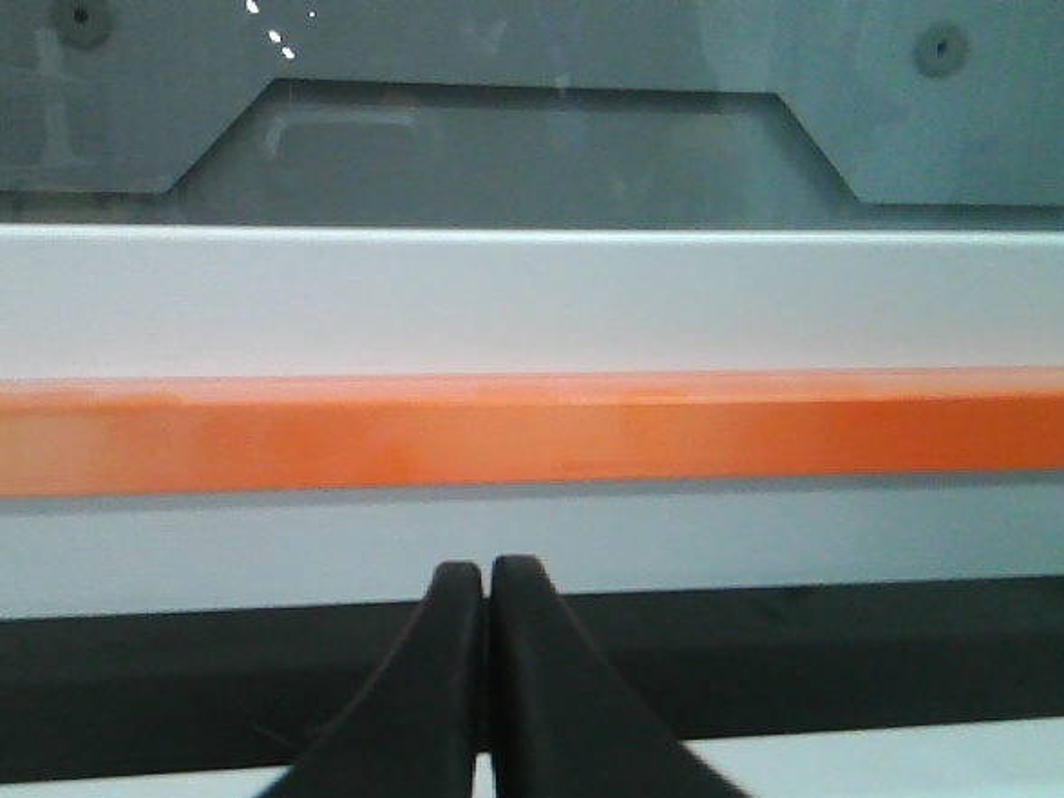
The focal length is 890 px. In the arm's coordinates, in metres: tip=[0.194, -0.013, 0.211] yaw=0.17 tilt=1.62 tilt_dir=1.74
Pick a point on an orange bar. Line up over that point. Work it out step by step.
Orange bar: at (332, 433)
Going straight down, the gripper lands at: (487, 689)
Error right in the image ≈ -0.035 m
Error up in the image ≈ 0.095 m
Image right, in the arm's axes = (cos(yaw), sin(yaw)) = (cos(0.17), sin(0.17)) = (0.986, 0.169)
Image up, in the arm's axes = (-sin(yaw), cos(yaw)) = (-0.169, 0.986)
Move = error right × image right + error up × image up = -0.035 × (0.986, 0.169) + 0.095 × (-0.169, 0.986) = (-0.051, 0.088) m
Goal = tip + move = (0.194, -0.013) + (-0.051, 0.088) = (0.143, 0.075) m
Length of the move = √((-0.051)² + 0.088²) = 0.102 m
Lined up already (within 0.02 m)? 0.102 ≥ 0.02, so no
